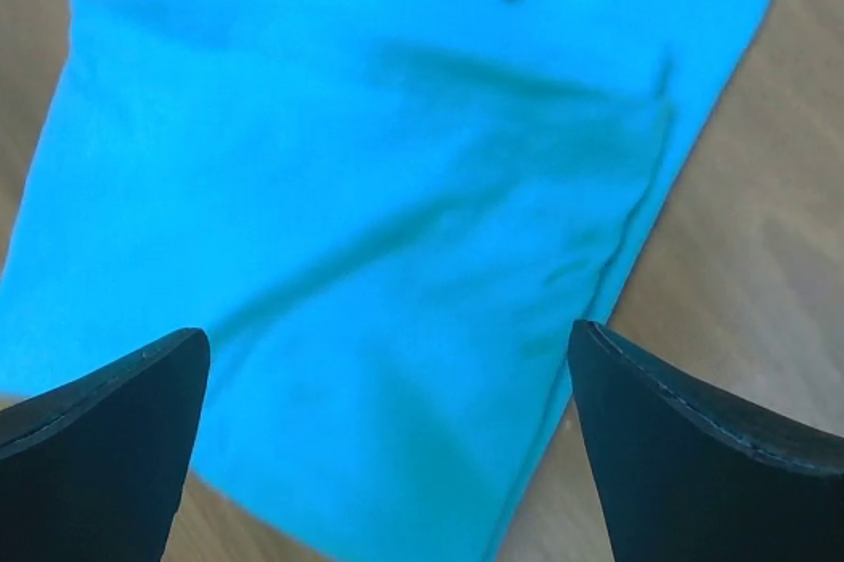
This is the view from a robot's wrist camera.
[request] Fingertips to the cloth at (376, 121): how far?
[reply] 0.11m.
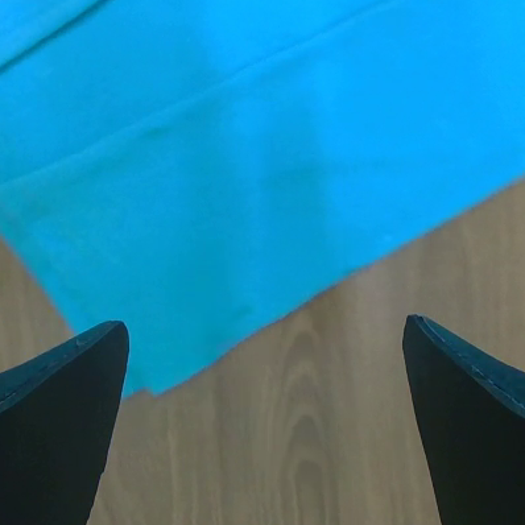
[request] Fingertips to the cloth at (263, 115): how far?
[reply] 0.11m.
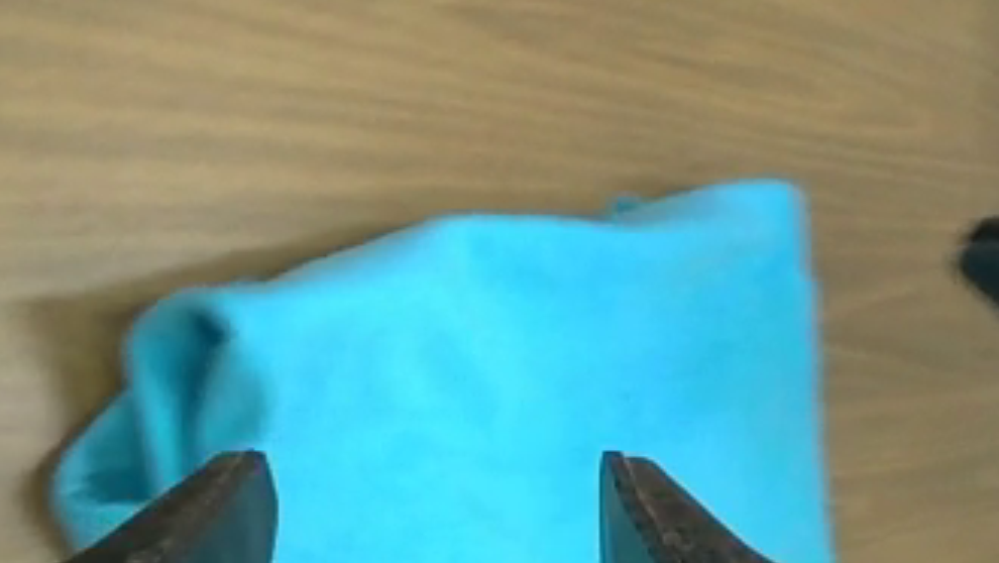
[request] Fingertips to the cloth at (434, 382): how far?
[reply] 0.19m.
